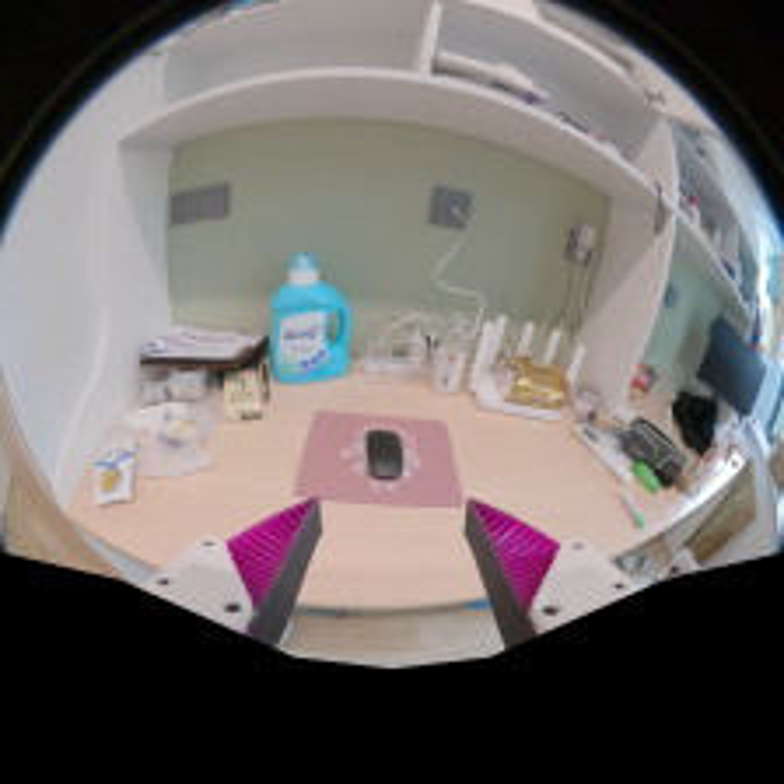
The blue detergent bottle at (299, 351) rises 10 inches from the table.
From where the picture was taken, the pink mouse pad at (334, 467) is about 19 inches away.
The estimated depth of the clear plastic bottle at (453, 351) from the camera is 25 inches.
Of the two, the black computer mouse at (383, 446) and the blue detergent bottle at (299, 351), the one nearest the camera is the black computer mouse.
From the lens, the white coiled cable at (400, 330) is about 30 inches away.
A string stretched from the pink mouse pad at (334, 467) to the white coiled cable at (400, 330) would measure 16 inches.
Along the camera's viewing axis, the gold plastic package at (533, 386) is 25 inches out.
